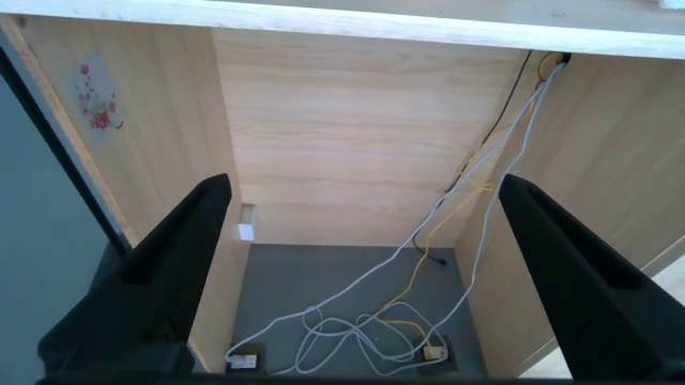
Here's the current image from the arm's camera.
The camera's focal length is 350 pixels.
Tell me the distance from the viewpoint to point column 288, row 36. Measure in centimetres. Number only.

73.8

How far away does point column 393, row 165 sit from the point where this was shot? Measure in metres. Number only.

0.993

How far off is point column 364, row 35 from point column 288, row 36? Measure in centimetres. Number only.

55.3

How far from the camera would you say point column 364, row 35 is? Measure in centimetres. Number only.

25.0

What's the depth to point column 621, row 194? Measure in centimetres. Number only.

62.2

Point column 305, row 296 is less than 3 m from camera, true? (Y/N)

Y.

